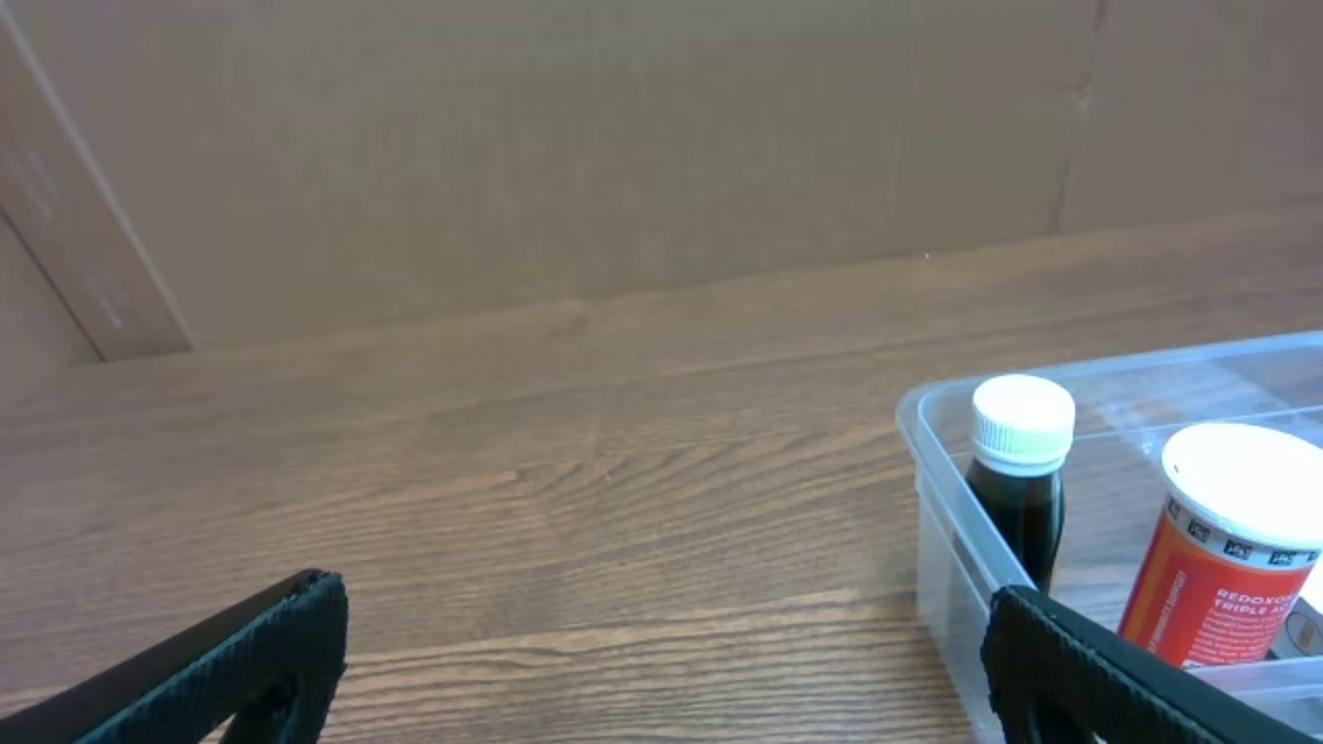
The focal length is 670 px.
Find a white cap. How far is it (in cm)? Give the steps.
Pixel: (1022, 404)
Edges: (1021, 476), (1025, 375)
Size in pixels = sqrt((1025 - 1021)^2 + (476 - 375)^2) = 101 px
True size ≈ 3.3 cm
Depth = focal length * true size / size in pixels = 670 * 3.3 / 101 = 21.9 cm
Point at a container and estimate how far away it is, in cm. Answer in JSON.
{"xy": [1247, 381], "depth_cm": 25.6}
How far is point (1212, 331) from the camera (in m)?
0.441
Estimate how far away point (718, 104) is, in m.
0.538
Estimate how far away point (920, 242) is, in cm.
61.0
